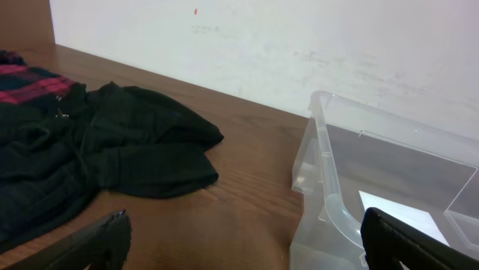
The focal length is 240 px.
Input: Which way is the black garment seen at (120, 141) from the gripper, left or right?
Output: That's left.
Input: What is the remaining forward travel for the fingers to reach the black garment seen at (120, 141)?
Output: Approximately 17.9 centimeters.
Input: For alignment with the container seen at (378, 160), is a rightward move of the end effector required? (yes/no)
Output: Yes
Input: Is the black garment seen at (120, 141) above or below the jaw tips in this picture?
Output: In the picture, the black garment seen at (120, 141) is above the jaw tips.
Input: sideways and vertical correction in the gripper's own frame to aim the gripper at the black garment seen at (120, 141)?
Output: Move the gripper 14.0 centimeters to the left and 5.8 centimeters down.
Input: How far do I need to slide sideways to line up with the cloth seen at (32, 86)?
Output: Estimate: 31.2 centimeters to the left.
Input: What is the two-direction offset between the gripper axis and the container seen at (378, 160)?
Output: In the gripper frame, pointing the fingers straight at the container seen at (378, 160) calls for a shift of 22.5 centimeters to the right and 13.9 centimeters down.
